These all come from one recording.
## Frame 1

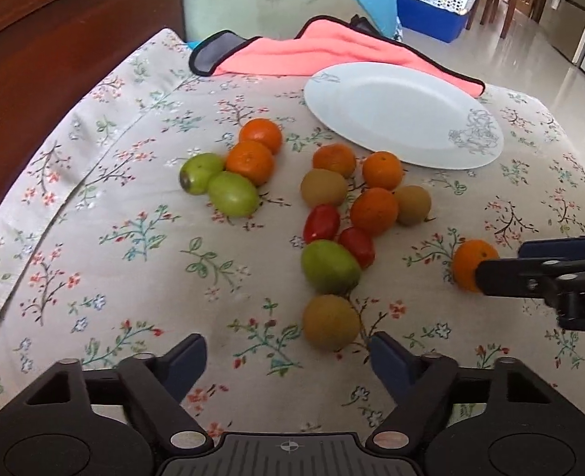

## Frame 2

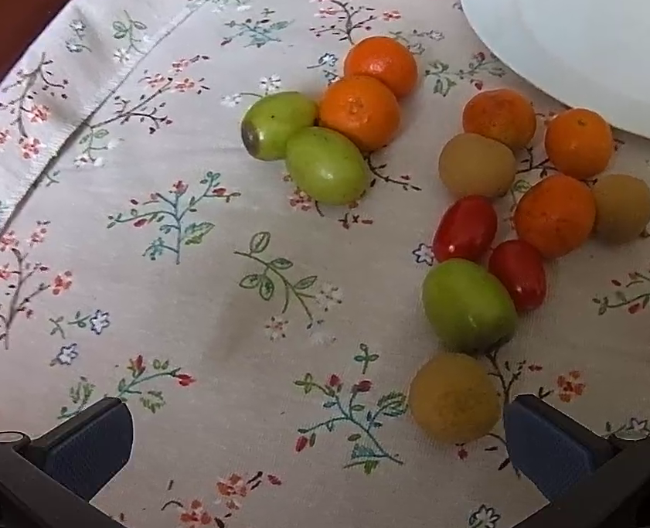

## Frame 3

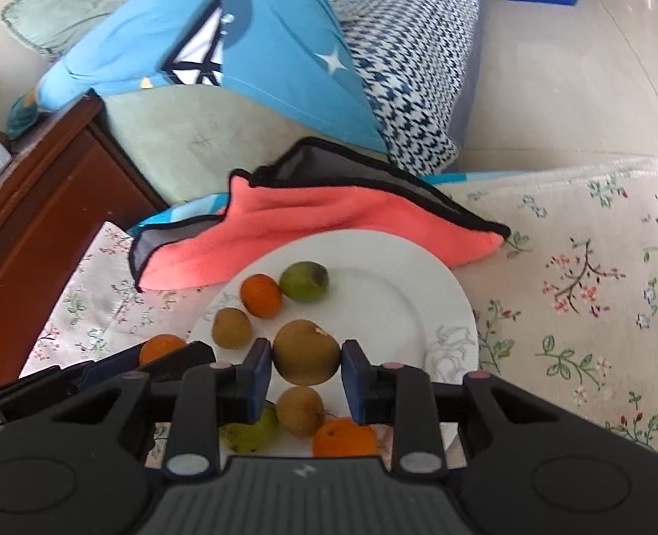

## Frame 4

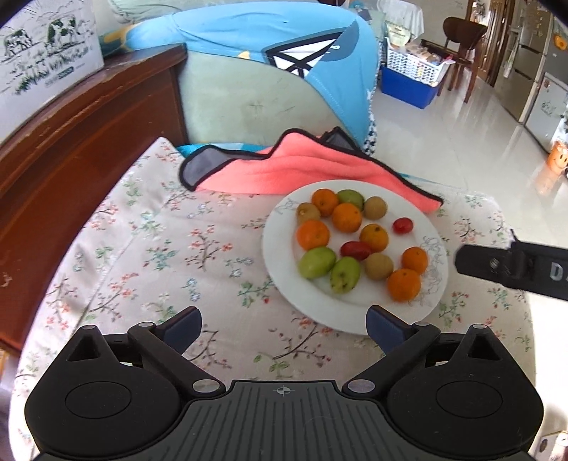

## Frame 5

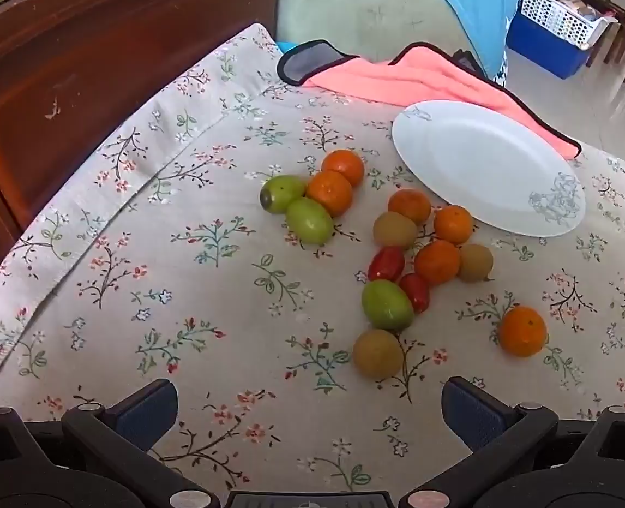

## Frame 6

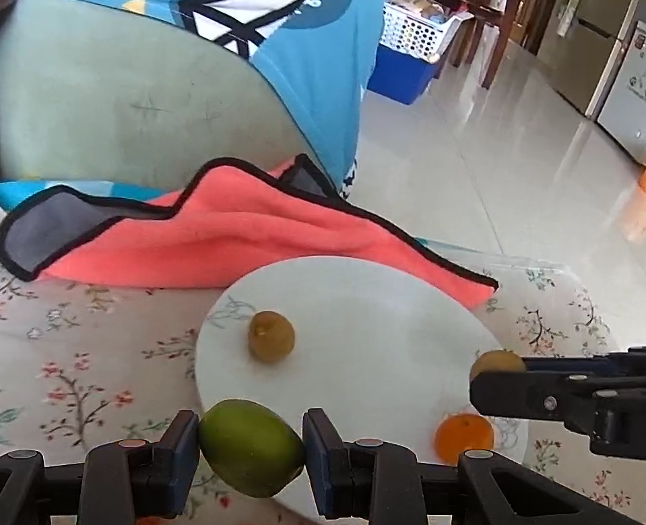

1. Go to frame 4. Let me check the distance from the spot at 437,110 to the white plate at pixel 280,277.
187.5cm
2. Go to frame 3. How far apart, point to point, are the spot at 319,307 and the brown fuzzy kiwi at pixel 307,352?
13.8cm
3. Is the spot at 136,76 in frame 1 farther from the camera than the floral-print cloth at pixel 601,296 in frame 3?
yes
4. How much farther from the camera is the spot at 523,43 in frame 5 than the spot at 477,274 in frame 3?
127.7cm
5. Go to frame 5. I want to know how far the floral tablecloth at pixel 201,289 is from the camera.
25.5cm
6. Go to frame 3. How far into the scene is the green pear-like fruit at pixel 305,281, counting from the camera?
26.1cm
